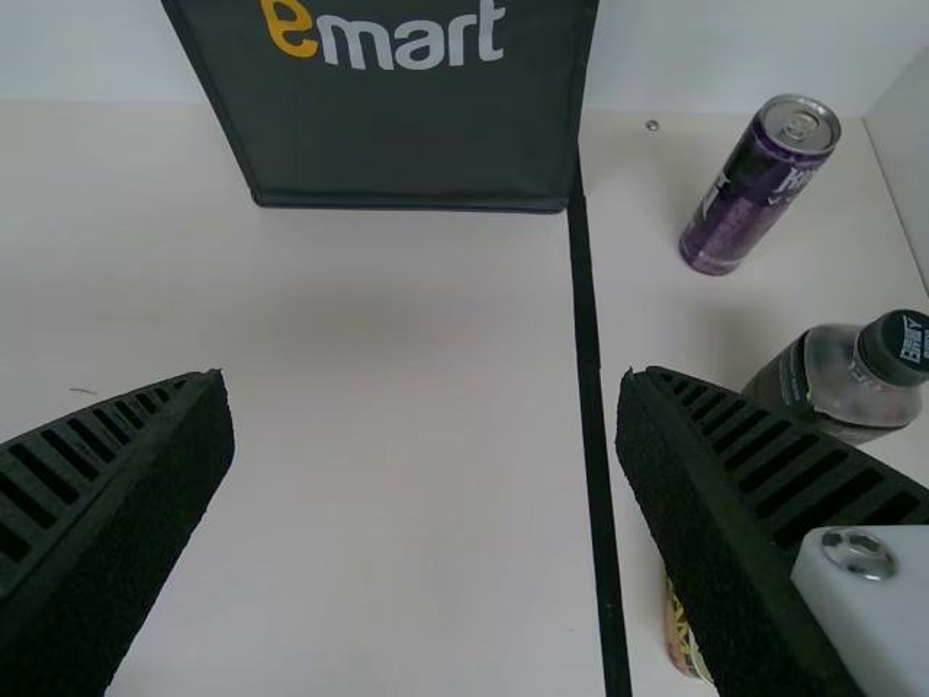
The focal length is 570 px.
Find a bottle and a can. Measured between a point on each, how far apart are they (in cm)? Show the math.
Bottle: at (846, 378), depth ≈ 32.5 cm
Can: at (791, 137), depth ≈ 37.8 cm
Difference in the image plane ≈ 15.9 cm
Depth difference = 37.8 − 32.5 = 5.3 cm
Straight-line distance = √(difference in the image plane² + depth difference²) = √(15.9² + 5.3²) = 16.8 cm
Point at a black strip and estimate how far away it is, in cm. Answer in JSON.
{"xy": [614, 649], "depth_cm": 38.4}
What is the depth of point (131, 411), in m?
0.095
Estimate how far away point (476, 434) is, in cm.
44.4
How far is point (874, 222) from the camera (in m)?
0.538
